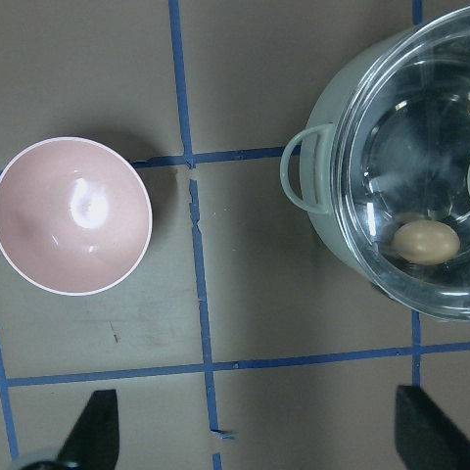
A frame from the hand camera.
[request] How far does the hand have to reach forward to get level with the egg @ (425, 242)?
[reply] 26.5 cm.
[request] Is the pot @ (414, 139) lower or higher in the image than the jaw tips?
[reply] Higher.
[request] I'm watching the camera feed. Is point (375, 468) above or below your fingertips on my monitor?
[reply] Below.
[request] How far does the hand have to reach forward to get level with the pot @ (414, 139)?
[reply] 29.0 cm.
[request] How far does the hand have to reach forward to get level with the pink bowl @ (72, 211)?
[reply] 32.7 cm.
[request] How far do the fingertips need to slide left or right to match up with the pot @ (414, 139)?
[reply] Right: 17.3 cm.
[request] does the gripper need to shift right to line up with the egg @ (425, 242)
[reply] Yes.
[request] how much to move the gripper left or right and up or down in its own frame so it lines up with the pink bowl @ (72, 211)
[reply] Left: 16.9 cm, up: 4.8 cm.
